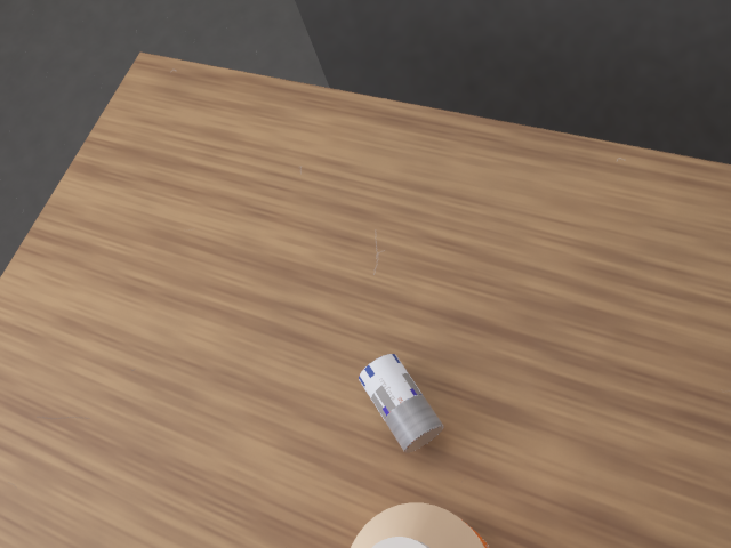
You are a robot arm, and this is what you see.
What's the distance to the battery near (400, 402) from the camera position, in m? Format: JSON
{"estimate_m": 0.357}
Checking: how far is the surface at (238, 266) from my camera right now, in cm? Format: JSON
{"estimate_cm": 44.5}
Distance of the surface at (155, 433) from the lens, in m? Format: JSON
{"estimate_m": 0.409}
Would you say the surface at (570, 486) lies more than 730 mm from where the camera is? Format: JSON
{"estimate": false}
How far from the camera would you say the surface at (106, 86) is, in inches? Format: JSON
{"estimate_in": 73.4}
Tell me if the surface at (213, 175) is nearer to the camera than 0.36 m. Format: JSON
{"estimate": false}
